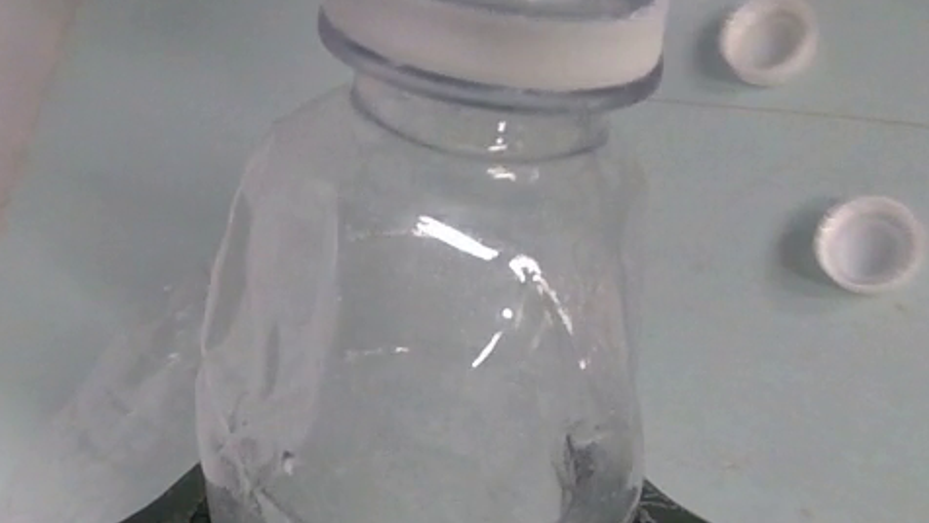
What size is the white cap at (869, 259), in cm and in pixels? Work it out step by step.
Actual size ≈ 3.2 cm
Endpoints: (869, 198), (869, 293)
Size in pixels = 293 - 198 = 95 px
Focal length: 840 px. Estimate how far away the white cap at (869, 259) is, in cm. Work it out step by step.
Depth = focal length · actual size / size in pixels = 840 · 3.2 / 95 = 28.3 cm
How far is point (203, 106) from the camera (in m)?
0.48
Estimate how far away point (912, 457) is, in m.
0.27
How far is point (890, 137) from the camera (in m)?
0.28
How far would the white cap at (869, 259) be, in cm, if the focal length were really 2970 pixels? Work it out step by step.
Depth = focal length · actual size / size in pixels = 2970 · 3.2 / 95 = 100.0 cm
